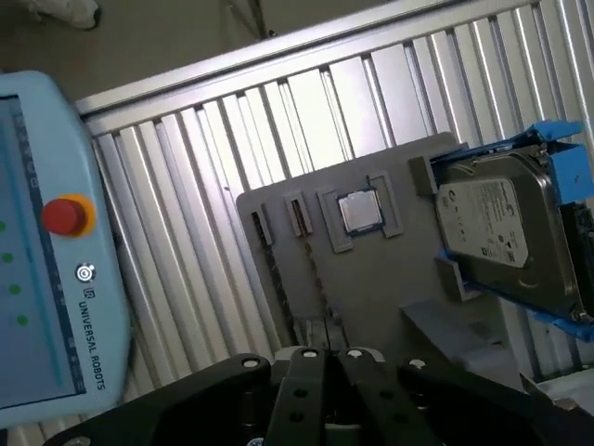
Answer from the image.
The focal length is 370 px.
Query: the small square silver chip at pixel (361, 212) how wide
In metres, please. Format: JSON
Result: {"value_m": 0.033}
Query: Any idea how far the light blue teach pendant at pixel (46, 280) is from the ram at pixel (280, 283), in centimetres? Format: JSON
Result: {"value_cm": 20.2}
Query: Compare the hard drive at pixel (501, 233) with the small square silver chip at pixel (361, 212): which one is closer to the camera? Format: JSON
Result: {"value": "hard drive"}
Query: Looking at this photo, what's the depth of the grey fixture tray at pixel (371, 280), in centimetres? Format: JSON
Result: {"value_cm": 33.7}
